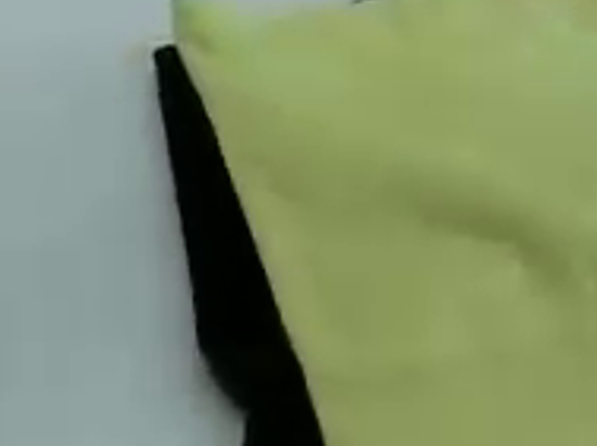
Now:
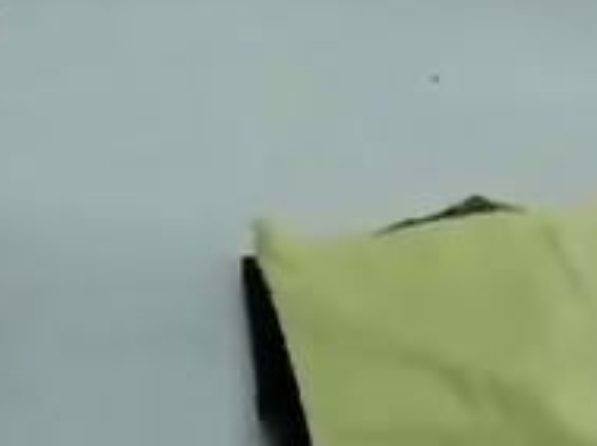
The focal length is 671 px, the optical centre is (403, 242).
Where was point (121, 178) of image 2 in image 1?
out of view
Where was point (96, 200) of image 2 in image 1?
out of view
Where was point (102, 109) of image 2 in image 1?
out of view
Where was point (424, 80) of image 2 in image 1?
out of view
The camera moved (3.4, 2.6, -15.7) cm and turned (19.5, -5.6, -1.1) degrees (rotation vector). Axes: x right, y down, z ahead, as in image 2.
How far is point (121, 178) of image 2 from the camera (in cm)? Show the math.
Same point in image 1: out of view, so can't triangulate
Estimated depth ≈ 39.1 cm
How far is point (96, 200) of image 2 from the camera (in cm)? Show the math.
Same point in image 1: out of view, so can't triangulate
Estimated depth ≈ 36.9 cm
